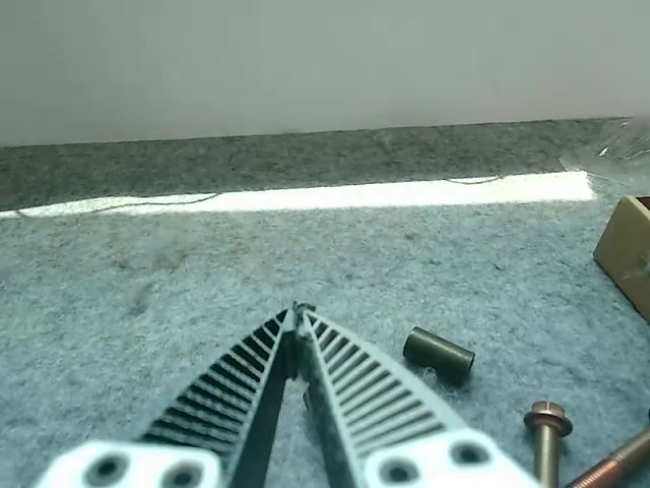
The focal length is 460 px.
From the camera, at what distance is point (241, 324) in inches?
10.59

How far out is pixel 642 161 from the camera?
1.355 ft

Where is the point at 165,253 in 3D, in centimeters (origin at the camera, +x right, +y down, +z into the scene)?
(-11.1, 0.7, 31.9)

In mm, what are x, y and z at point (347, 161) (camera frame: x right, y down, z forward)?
(21, -76, 420)

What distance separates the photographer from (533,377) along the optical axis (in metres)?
0.243

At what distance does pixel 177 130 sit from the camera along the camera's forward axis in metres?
0.448

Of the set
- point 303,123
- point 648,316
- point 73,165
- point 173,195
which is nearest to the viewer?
point 648,316

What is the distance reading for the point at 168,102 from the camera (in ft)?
1.413

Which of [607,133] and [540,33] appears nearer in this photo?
[540,33]

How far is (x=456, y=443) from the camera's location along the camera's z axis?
0.077m

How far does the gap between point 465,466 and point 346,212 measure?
29.0 cm

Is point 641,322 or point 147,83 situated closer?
point 641,322

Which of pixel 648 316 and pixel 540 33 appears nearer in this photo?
pixel 648 316

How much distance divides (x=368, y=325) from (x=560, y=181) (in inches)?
9.37

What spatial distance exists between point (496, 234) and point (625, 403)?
0.140 meters

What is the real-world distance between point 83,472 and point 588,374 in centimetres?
25.1

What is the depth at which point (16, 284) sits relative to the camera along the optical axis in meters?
0.297

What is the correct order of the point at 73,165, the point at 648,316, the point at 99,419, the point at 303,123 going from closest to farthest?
1. the point at 99,419
2. the point at 648,316
3. the point at 73,165
4. the point at 303,123

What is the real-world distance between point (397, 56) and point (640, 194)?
0.240 metres

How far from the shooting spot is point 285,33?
40.4 centimetres

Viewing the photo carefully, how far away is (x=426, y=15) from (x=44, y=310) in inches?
14.90

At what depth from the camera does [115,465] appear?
73 mm

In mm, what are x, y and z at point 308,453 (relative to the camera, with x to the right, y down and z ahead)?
(-8, 97, 211)
